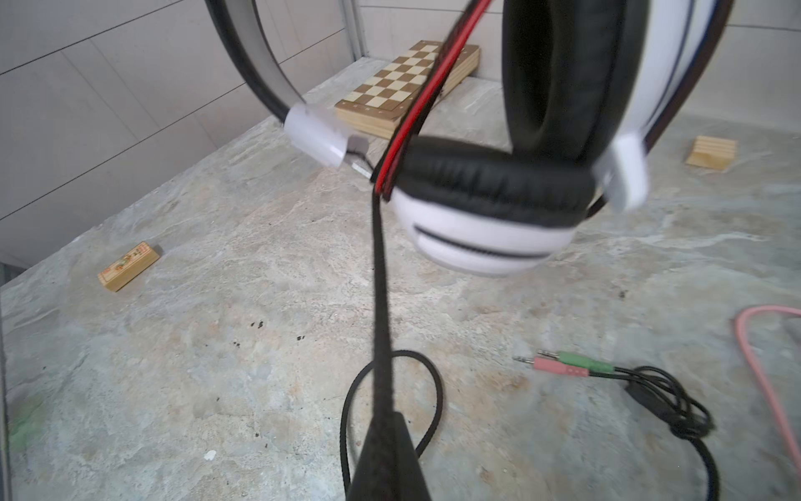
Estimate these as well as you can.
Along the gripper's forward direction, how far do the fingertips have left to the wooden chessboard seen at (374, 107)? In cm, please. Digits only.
41.1
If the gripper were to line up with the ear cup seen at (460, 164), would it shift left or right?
right
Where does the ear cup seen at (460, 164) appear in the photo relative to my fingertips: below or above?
above
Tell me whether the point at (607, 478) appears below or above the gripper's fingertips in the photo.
below
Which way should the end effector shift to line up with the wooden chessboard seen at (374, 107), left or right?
left
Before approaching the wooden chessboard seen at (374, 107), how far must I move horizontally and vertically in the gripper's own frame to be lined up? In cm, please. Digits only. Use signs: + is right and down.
(-1.3, -10.1)
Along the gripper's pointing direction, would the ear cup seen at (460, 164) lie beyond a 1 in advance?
yes
